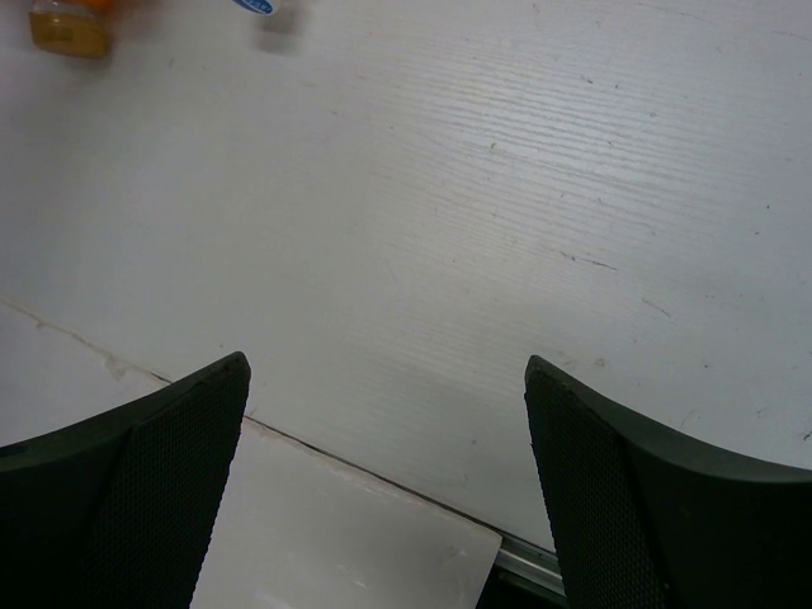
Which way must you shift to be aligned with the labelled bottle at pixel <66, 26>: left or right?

Left

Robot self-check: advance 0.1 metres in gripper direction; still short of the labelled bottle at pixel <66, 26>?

Yes

